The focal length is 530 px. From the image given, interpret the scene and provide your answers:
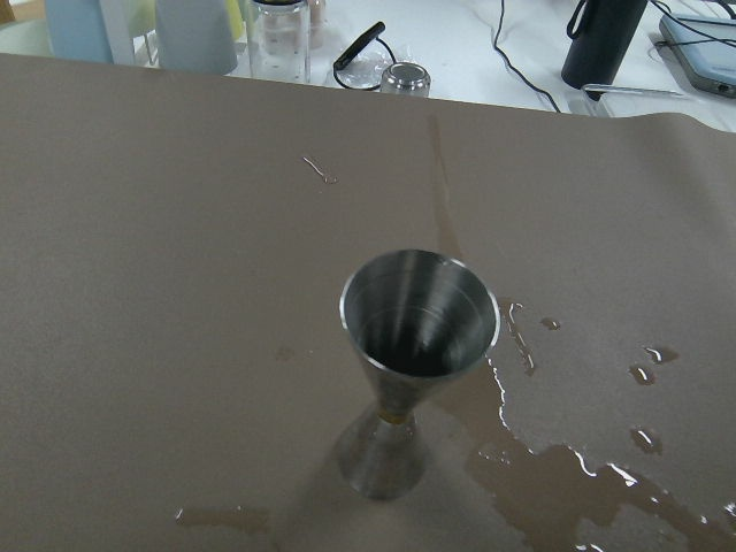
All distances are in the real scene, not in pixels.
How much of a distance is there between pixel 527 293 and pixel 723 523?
0.148 m

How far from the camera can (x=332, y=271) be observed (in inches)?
12.76

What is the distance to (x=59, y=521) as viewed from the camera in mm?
219

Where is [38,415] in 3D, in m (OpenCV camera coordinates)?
(-0.153, 0.063, 0.247)

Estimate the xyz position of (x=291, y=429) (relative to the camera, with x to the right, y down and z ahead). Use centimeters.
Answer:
(-3.7, 7.2, 25.5)

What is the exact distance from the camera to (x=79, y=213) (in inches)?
13.31

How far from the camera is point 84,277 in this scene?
11.95 inches

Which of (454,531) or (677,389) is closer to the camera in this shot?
(454,531)

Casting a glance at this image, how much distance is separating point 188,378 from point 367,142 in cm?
23.6

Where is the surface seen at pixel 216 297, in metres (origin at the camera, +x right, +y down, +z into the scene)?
(-0.086, 0.010, 0.303)

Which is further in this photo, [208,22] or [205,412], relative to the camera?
[208,22]

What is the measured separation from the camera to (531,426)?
0.878 ft

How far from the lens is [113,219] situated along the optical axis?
0.337 meters

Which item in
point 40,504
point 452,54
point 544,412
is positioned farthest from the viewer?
point 452,54

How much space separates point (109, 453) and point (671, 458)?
266 millimetres

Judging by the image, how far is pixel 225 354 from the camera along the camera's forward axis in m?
0.278

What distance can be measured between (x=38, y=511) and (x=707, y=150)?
529mm

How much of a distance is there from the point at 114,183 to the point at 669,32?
873mm

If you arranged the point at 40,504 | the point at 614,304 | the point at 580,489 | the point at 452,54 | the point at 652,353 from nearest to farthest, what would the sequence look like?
the point at 40,504
the point at 580,489
the point at 652,353
the point at 614,304
the point at 452,54

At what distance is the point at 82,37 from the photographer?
0.491 m

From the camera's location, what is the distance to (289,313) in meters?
0.300

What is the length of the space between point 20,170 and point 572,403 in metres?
0.377

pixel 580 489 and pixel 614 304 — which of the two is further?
pixel 614 304
